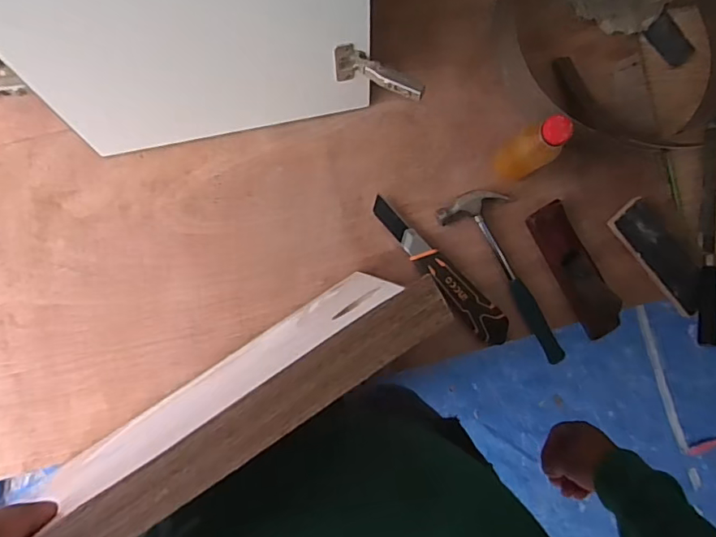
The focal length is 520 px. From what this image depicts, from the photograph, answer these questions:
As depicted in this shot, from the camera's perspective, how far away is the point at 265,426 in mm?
224

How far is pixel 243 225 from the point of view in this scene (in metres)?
0.687

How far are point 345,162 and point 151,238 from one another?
26.4 cm

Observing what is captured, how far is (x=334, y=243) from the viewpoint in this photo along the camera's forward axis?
69.0 centimetres

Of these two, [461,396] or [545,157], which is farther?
[461,396]

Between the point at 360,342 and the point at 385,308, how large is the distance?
1.8 centimetres

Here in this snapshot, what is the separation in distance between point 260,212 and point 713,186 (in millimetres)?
642

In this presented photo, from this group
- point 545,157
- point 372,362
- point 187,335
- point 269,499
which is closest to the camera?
point 372,362

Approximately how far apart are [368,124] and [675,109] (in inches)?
17.59

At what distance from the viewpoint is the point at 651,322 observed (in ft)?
4.245

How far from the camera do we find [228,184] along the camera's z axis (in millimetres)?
685

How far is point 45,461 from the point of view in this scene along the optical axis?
26.33 inches

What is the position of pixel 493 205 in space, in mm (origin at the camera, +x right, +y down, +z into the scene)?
(182, -84, 677)

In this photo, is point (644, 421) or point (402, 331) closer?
point (402, 331)

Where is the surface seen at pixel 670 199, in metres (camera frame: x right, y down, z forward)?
(0.444, -0.098, 0.702)

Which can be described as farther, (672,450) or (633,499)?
(672,450)

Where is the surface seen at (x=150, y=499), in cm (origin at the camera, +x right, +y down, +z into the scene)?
(-8.4, 9.4, 22.1)

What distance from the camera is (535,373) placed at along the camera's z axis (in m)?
1.279

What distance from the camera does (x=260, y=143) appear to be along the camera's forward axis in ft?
2.259

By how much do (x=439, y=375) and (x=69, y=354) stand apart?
0.847 meters

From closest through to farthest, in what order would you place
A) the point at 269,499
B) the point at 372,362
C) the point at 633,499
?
1. the point at 372,362
2. the point at 269,499
3. the point at 633,499

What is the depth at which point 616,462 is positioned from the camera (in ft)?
1.728

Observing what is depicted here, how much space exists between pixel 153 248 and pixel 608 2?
0.707 m
